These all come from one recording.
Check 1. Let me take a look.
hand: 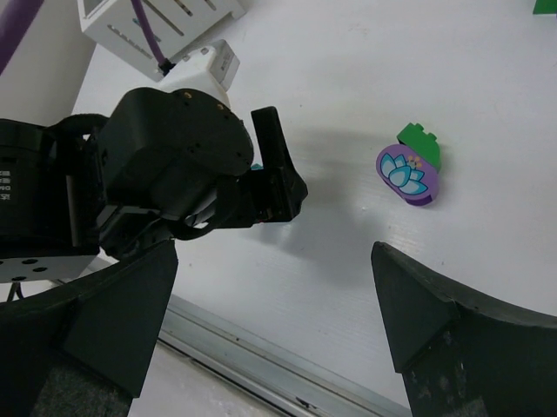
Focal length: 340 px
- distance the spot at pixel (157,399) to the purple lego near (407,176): 0.399 m
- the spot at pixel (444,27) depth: 0.365 m
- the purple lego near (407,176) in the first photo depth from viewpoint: 0.319 m
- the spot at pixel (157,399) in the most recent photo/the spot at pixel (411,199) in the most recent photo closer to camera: The spot at pixel (411,199) in the most recent photo
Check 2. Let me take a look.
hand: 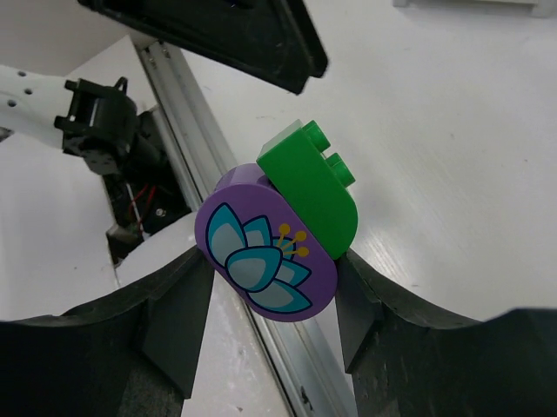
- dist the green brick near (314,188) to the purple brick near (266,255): 0.031 m
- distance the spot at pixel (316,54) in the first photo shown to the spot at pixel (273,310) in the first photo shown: 0.319 m
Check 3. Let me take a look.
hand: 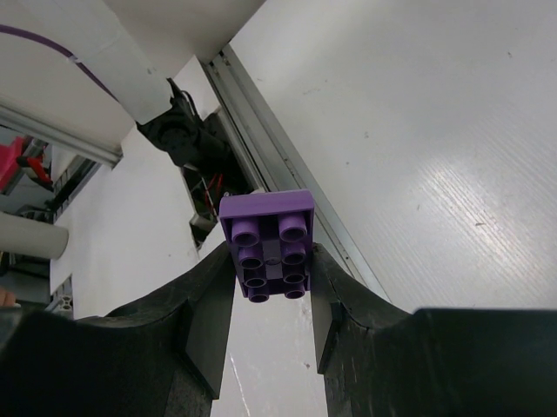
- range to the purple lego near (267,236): 0.123 m
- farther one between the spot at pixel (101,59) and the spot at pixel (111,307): The spot at pixel (111,307)
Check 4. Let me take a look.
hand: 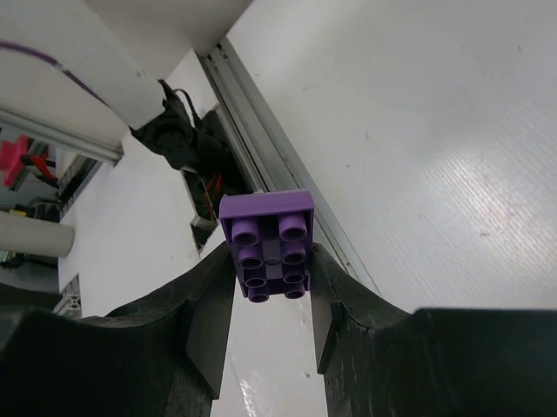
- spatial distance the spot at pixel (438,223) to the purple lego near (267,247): 0.244 m
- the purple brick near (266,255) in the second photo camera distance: 0.126 m
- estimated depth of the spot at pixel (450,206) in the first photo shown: 0.326 m
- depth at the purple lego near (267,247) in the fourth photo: 0.128 m
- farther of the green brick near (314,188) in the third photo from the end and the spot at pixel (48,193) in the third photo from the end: The spot at pixel (48,193) in the third photo from the end
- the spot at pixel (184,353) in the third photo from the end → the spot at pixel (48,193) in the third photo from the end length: 0.566 m
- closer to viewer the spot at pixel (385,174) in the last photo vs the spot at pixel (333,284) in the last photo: The spot at pixel (333,284) in the last photo
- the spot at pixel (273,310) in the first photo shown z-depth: 0.386 m
